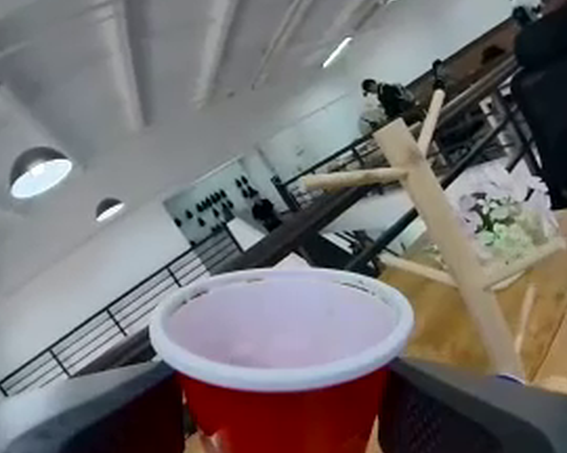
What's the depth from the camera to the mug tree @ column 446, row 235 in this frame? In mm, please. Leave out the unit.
189
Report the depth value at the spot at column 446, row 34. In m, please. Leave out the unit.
5.083
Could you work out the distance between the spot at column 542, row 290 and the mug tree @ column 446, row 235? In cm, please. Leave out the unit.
36.4
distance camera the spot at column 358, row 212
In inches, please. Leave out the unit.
195.4
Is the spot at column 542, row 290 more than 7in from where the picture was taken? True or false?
true
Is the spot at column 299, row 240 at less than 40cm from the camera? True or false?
false
